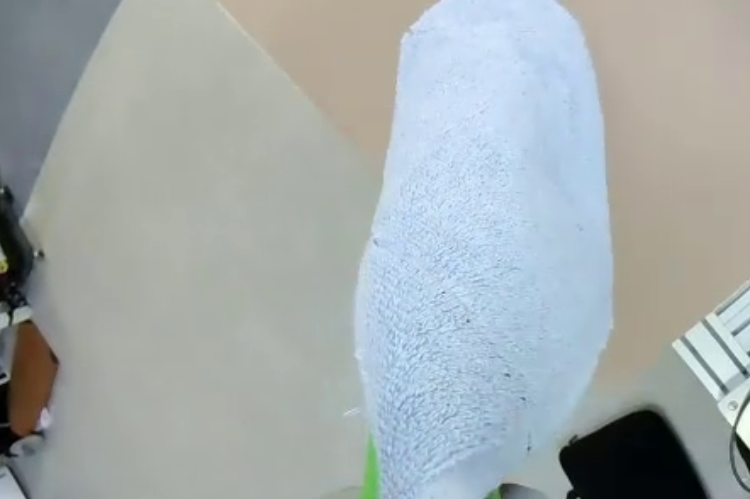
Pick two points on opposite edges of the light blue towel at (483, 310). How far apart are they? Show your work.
Physical size ≈ 6.5 cm
Opposite edges: (355, 310), (611, 310)
Size in pixels = 611 - 355 = 256 px
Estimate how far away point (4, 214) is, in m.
2.22
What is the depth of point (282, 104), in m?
1.56
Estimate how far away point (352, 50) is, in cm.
53.8
